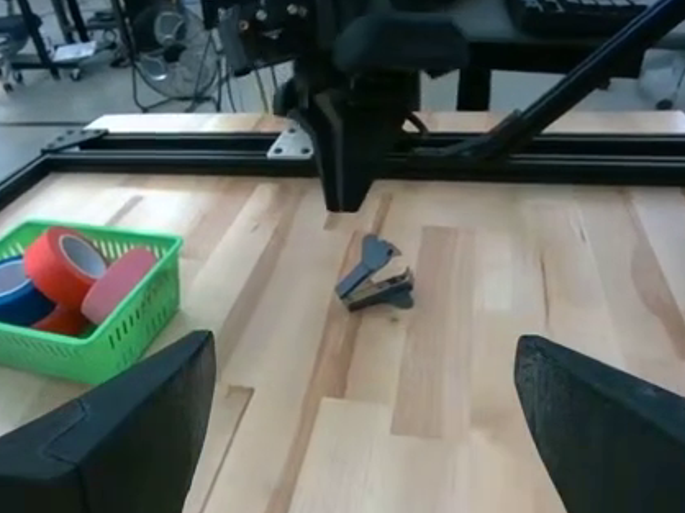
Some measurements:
- Does the extended centerline of the gripper come within 4 cm of the small dark staple remover seen at (366, 276)? Reply YES or NO.
- NO
- With respect to the gripper, is the tape rolls seen at (59, 267) located on the left or on the right?
- left
- What's the distance from my viewpoint to the small dark staple remover seen at (366, 276)?
- around 37.0 cm
